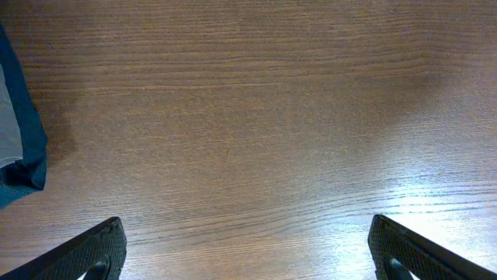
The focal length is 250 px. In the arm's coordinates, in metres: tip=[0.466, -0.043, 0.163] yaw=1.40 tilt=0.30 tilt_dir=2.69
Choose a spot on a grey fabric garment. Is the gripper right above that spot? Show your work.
Grey fabric garment: pixel (12, 143)
Where the gripper would land: (234, 145)
Error right in the picture: about -0.176 m
Error up in the picture: about 0.011 m
Picture right, in the arm's axes = (cos(yaw), sin(yaw)) = (cos(1.40), sin(1.40)) = (0.170, 0.985)
Picture up, in the arm's axes = (-sin(yaw), cos(yaw)) = (-0.985, 0.170)
Move = error right * picture right + error up * picture up = -0.176 * (0.170, 0.985) + 0.011 * (-0.985, 0.170) = (-0.041, -0.171) m
New position = tip + move = (0.466, -0.043) + (-0.041, -0.171) = (0.425, -0.214) m
Length of the move = sqrt((-0.041)^2 + (-0.171)^2) = 0.176 m
Lined up (within 0.02 m)? 0.176 >= 0.02, so no
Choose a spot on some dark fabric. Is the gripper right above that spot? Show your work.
Dark fabric: pixel (25, 173)
Where the gripper would land: (234, 145)
Error right in the picture: about -0.182 m
Error up in the picture: about -0.018 m
Picture right, in the arm's axes = (cos(yaw), sin(yaw)) = (cos(1.40), sin(1.40)) = (0.170, 0.985)
Picture up, in the arm's axes = (-sin(yaw), cos(yaw)) = (-0.985, 0.170)
Move = error right * picture right + error up * picture up = -0.182 * (0.170, 0.985) + (-0.018) * (-0.985, 0.170) = (-0.013, -0.182) m
New position = tip + move = (0.466, -0.043) + (-0.013, -0.182) = (0.453, -0.225) m
Length of the move = sqrt((-0.013)^2 + (-0.182)^2) = 0.182 m
Lined up (within 0.02 m)? 0.182 >= 0.02, so no
